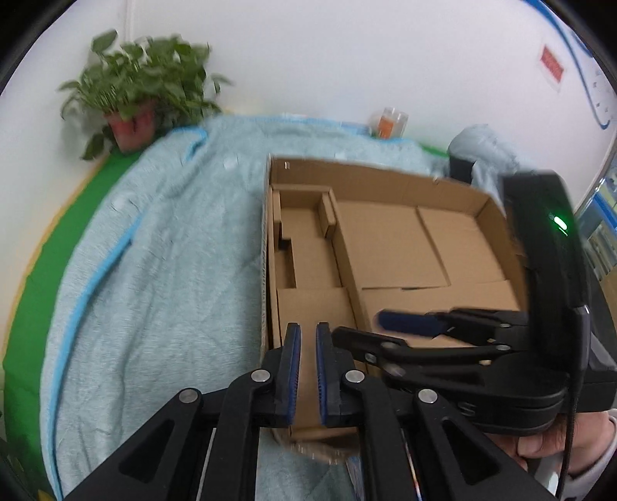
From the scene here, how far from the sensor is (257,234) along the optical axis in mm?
353

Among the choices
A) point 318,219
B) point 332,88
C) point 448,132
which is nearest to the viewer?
point 318,219

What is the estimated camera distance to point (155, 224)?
11.81 inches

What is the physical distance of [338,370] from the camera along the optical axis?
3.34 inches

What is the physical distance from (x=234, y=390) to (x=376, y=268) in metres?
0.287

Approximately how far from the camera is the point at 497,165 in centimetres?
40.3

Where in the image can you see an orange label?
(390, 123)

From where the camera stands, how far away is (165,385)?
20.4 cm

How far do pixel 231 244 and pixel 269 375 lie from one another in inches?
11.16

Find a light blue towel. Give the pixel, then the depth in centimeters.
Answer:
(162, 246), 28.1 centimeters

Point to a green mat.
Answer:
[66,231]

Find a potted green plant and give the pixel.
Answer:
[135, 88]

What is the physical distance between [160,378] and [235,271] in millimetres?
169

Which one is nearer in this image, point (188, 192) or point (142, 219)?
point (142, 219)

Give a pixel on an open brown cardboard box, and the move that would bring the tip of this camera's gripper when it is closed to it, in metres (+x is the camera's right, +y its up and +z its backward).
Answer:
(390, 181), offset (0.143, 0.183, -0.247)

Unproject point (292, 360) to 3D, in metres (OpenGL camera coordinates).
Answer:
(-0.006, -0.038, -0.091)

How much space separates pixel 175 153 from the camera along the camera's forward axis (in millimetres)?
417

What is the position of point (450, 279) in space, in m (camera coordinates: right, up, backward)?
(0.230, -0.021, -0.334)

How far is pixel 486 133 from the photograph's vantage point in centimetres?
47.4

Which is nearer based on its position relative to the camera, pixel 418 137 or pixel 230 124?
pixel 230 124

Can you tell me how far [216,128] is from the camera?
49.0cm
